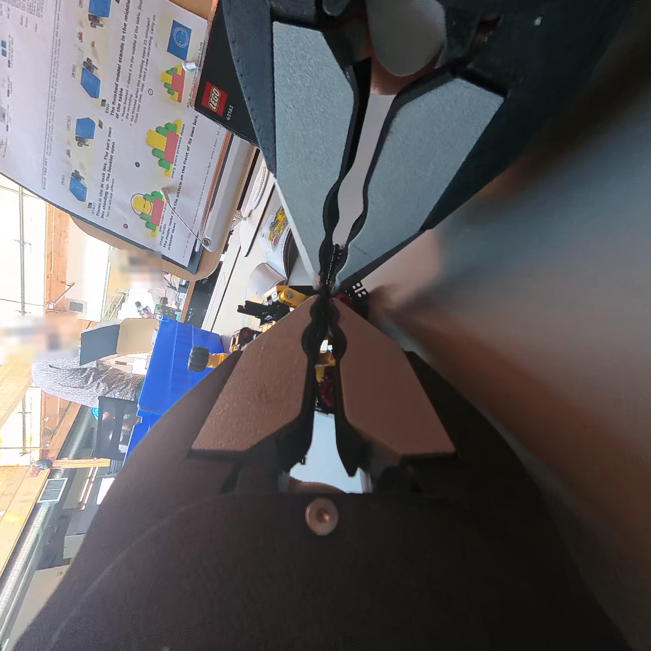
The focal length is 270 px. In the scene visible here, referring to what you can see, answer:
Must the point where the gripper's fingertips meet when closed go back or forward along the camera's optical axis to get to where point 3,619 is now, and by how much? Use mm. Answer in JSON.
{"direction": "forward", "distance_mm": 3856}

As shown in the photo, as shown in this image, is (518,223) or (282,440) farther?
(518,223)

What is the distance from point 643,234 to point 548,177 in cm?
3.5

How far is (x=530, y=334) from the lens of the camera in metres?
0.088

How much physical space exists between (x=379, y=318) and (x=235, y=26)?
12.2 centimetres

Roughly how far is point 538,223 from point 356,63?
0.251ft

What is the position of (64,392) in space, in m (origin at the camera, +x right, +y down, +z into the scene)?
(-1.824, 0.466, 1.912)

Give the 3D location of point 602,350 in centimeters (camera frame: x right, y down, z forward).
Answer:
(7.4, 0.7, 7.3)

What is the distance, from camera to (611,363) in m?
0.071

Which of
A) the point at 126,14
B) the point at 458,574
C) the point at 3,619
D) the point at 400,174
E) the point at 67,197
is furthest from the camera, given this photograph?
the point at 3,619

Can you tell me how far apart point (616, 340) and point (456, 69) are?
0.265 ft

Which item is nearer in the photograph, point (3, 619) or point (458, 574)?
point (458, 574)

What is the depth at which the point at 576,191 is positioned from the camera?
86 mm

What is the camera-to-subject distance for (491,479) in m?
0.059

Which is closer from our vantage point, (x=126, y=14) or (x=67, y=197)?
(x=126, y=14)

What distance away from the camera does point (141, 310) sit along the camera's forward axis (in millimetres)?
2640

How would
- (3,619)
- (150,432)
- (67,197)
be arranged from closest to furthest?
(150,432) < (67,197) < (3,619)

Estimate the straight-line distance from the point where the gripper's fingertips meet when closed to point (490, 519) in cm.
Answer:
11.7

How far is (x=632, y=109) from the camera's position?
0.078m

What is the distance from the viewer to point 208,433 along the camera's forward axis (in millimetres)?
68

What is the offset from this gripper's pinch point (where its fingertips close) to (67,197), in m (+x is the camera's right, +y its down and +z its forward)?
(-0.372, -0.170, 0.242)

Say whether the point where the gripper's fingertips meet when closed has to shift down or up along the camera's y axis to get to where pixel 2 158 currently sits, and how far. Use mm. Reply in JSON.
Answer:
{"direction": "up", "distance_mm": 234}

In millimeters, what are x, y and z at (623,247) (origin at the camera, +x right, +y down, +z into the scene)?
(80, -21, 74)

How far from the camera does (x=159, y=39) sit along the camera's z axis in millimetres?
322

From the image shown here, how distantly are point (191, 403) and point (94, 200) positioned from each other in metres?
0.476

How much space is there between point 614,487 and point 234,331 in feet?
1.445

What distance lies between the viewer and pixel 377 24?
0.082 m
